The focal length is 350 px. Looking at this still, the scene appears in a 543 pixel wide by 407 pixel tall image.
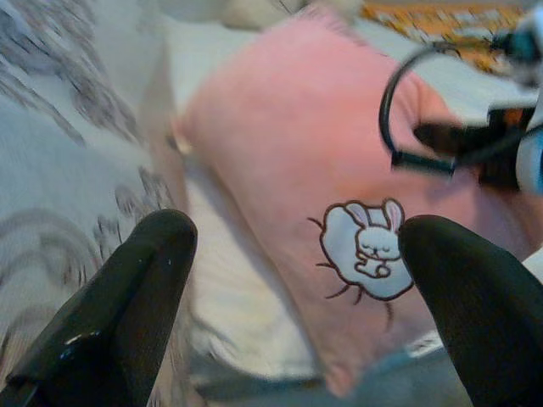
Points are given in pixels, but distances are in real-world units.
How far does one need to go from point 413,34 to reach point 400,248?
49.07 inches

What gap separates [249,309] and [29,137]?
10.31 inches

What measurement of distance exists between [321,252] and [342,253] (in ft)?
0.06

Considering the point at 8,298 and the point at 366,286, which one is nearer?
the point at 8,298

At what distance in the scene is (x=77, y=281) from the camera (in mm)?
153

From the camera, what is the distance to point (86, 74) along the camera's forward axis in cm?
23.4

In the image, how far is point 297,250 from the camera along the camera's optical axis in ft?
1.13

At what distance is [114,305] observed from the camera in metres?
0.06

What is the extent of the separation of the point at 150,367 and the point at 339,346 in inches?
11.43

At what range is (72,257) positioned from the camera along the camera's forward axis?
0.15 metres

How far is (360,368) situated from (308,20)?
0.39m

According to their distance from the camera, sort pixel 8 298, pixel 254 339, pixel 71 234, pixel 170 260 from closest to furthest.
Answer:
pixel 170 260
pixel 8 298
pixel 71 234
pixel 254 339

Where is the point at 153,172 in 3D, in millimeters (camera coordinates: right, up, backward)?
(-96, 26, -271)

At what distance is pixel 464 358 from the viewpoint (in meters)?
0.07

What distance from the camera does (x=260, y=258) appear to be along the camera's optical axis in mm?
384

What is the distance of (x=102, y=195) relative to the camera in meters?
0.19

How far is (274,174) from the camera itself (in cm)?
35.4

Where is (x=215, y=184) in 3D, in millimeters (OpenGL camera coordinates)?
(-80, 28, -460)

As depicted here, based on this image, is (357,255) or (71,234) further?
(357,255)

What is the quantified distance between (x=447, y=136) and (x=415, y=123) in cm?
3.7

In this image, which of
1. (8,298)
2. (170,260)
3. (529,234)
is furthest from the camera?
(529,234)

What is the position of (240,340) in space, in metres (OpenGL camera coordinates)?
(-0.035, -0.136, -0.349)

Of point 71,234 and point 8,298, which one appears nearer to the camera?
point 8,298
